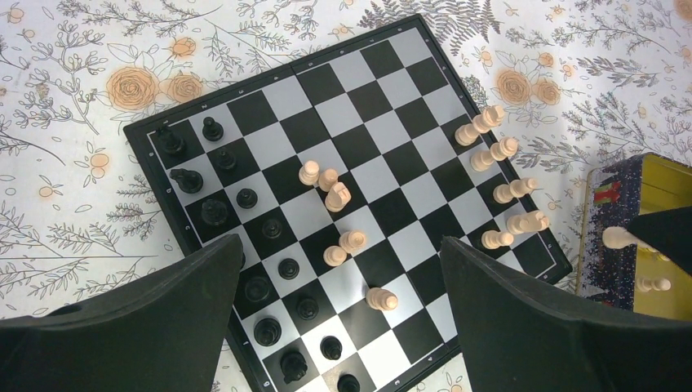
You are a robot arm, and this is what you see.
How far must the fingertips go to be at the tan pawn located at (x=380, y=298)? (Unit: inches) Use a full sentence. The tan pawn located at (x=380, y=298) is located 4.4 inches from the end effector's fingertips.
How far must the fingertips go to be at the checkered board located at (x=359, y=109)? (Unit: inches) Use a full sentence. The checkered board is located 7.2 inches from the end effector's fingertips.
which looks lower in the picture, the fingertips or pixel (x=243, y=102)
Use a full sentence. The fingertips are lower in the picture.
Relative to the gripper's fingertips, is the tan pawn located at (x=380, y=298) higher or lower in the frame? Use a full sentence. The tan pawn located at (x=380, y=298) is lower in the frame.
